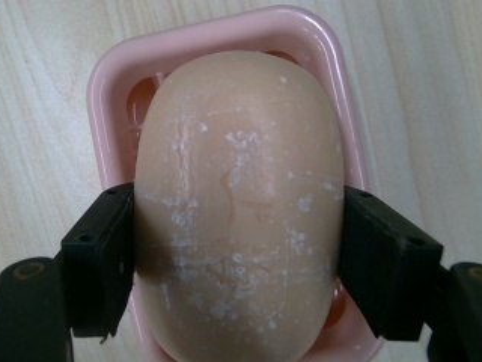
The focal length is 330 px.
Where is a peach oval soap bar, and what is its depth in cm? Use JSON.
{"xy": [240, 166], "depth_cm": 7.1}
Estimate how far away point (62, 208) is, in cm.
14.5
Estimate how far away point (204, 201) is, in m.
0.072
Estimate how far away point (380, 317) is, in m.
0.069
